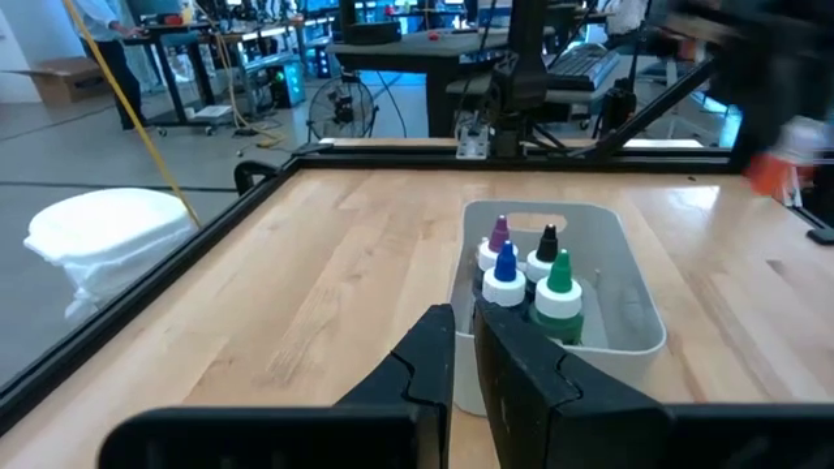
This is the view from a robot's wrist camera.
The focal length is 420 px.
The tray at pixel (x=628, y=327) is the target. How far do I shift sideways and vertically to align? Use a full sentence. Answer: Lining the jaws up with the tray at pixel (x=628, y=327) requires a translation of 142 millimeters right and 110 millimeters down.
